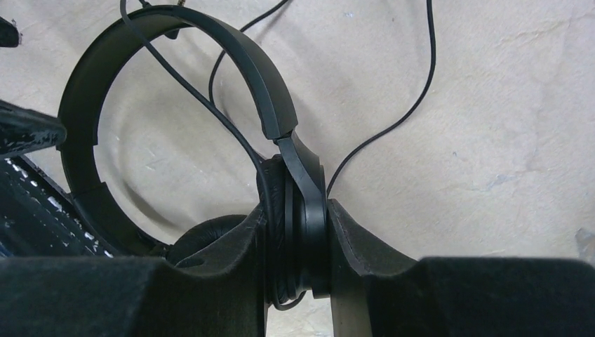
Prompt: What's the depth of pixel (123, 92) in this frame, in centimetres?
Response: ~21.9 centimetres

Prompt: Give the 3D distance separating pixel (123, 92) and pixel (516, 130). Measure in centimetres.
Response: ~27.5 centimetres

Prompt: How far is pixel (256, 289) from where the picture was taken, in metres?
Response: ~0.083 metres

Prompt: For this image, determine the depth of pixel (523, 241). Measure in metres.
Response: ~0.213 metres

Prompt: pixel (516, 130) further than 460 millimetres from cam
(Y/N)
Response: N

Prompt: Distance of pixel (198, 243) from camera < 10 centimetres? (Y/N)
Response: N

